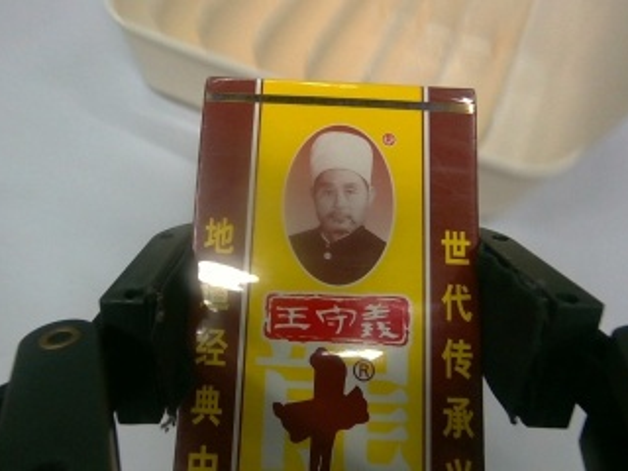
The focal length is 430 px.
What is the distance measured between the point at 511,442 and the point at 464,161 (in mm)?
138

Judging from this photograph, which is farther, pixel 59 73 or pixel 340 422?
pixel 59 73

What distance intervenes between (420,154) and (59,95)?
240mm

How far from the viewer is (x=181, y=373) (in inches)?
2.74

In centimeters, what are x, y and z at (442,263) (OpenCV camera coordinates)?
(2.3, 0.5, 7.7)

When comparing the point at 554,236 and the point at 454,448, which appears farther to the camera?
the point at 554,236

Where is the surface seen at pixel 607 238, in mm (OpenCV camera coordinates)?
(144, 1, 219)

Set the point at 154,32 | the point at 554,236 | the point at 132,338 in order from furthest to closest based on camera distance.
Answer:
1. the point at 554,236
2. the point at 154,32
3. the point at 132,338

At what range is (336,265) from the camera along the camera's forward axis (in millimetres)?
75

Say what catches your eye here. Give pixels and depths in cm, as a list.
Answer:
- yellow-and-red box (340,295): 7.4 cm

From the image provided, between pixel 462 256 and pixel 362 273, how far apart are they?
0.72 inches

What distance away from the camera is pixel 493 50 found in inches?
10.64

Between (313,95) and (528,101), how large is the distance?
0.722 feet

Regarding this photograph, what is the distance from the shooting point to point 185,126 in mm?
233

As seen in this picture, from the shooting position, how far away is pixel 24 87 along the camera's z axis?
23.9 centimetres

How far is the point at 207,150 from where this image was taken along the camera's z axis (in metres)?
0.078

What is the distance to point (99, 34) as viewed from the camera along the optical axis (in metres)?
0.265

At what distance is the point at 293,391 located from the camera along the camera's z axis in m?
0.071
